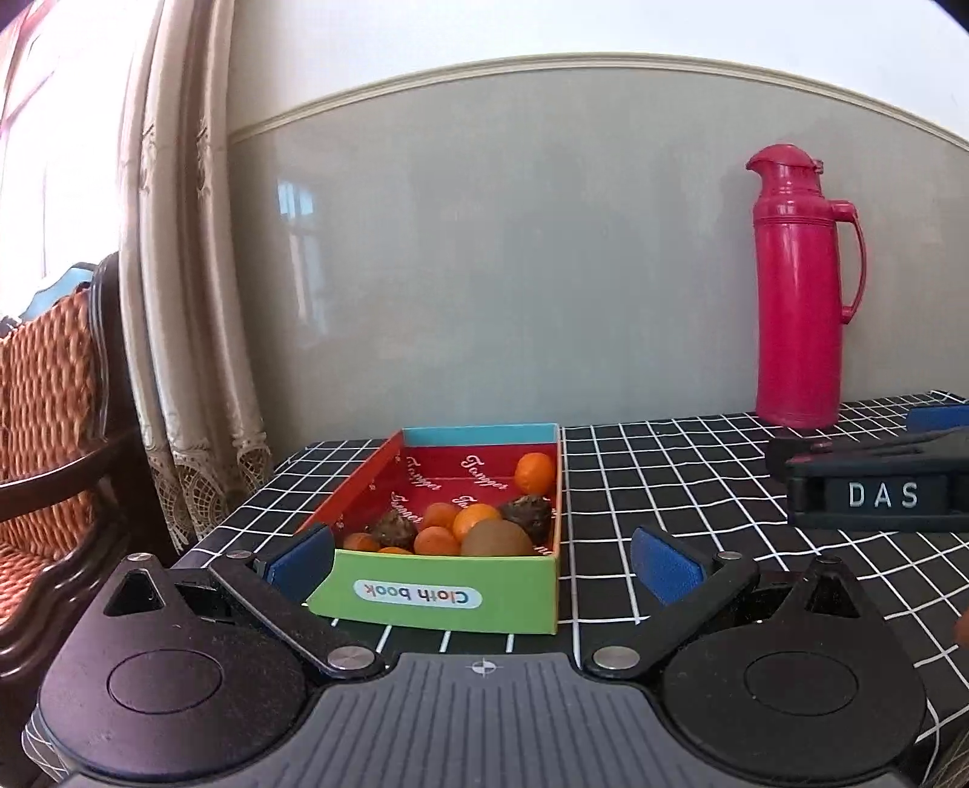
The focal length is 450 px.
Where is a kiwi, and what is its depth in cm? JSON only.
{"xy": [492, 537], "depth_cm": 27.3}
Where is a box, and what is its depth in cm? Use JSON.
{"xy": [466, 466], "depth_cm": 46.9}
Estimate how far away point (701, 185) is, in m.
0.529
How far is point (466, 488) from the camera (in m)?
0.449
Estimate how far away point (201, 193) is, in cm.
51.9
